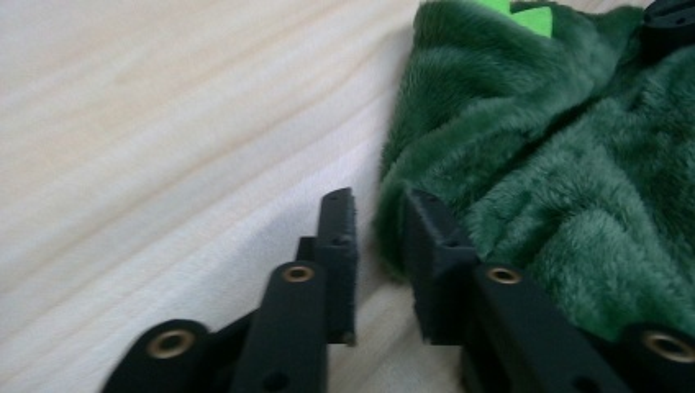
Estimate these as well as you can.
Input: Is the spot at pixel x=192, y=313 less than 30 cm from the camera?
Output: Yes
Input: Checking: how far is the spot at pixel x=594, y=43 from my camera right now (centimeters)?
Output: 12.3 cm
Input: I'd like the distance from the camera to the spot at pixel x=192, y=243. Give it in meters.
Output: 0.120 m
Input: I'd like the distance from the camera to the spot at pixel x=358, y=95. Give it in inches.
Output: 6.1 in
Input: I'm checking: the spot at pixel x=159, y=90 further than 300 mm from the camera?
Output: No
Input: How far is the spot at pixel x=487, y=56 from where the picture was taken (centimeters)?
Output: 11.8 cm
